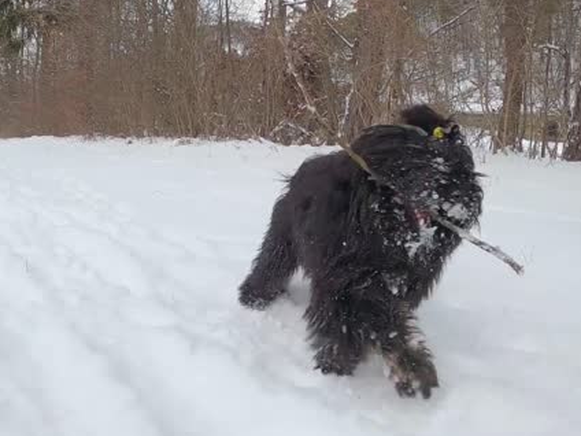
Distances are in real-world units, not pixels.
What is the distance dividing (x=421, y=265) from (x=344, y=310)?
347mm

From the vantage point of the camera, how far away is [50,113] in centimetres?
1800

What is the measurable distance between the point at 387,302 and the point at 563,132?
7.27 m

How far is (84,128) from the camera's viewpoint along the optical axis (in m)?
15.8

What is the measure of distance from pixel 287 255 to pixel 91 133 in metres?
14.0

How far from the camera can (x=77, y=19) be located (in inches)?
604

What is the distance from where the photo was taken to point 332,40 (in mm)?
9559

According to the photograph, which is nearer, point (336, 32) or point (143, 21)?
point (336, 32)

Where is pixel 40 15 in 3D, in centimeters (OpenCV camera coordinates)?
(-825, -667, 1788)

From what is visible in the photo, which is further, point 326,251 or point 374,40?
point 374,40

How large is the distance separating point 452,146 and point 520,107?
23.3 ft

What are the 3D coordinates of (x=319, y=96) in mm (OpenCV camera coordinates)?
(530, -2203, 10112)

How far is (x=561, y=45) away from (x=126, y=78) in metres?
9.81

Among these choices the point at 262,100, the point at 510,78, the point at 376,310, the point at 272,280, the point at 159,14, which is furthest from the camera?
the point at 159,14

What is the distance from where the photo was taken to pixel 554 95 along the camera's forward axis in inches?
330

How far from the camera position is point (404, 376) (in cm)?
206

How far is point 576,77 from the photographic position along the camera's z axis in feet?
26.7

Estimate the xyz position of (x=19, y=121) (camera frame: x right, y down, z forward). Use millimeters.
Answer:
(-10146, -3620, 20279)

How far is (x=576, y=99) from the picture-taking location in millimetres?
8070

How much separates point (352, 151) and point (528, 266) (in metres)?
1.79

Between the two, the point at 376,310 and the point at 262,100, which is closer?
the point at 376,310

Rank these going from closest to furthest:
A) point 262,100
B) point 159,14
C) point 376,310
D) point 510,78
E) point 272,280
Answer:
point 376,310, point 272,280, point 510,78, point 262,100, point 159,14

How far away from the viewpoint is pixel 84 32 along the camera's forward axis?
15005 millimetres
